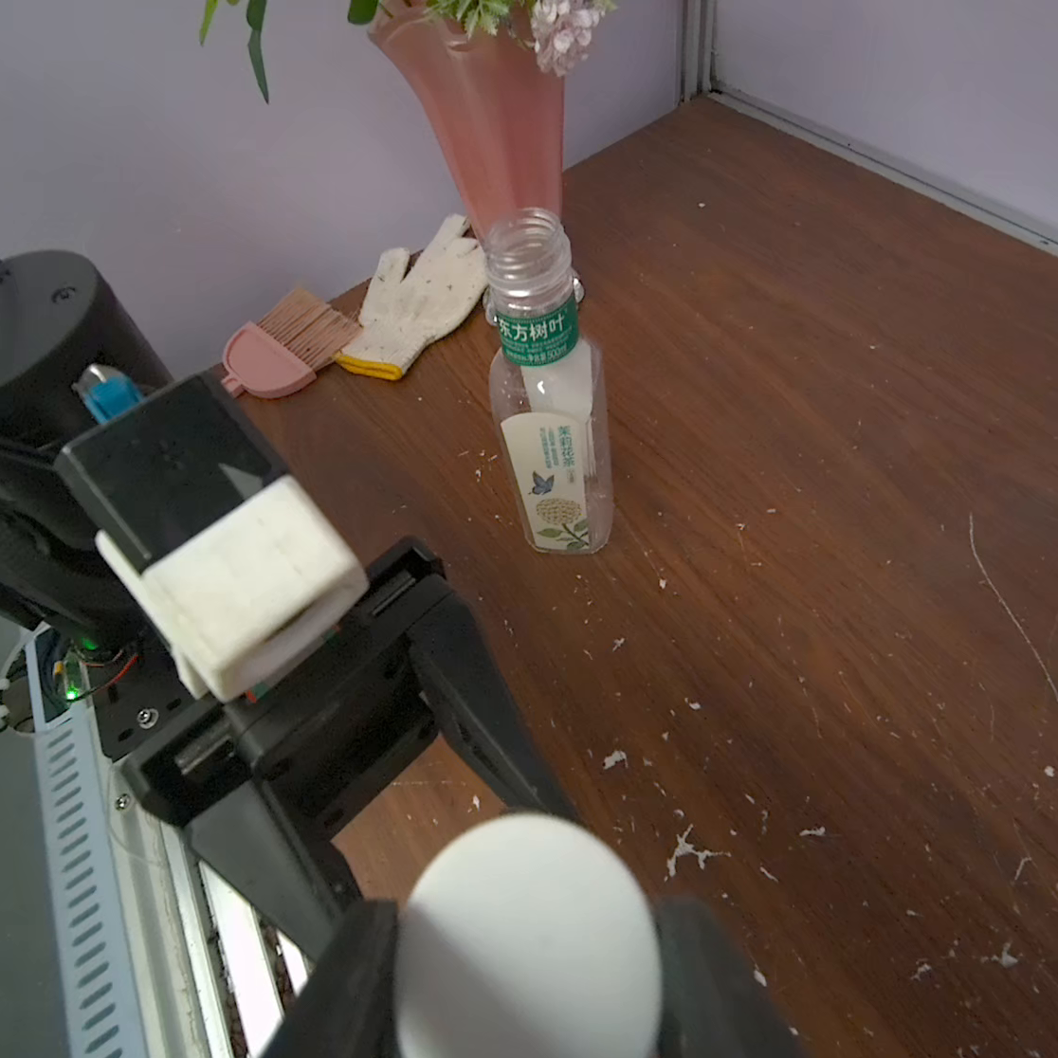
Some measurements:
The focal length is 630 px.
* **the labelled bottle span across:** 6.0 centimetres
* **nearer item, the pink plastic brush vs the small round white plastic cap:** the small round white plastic cap
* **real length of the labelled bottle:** 19.7 centimetres
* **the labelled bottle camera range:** 33.2 centimetres
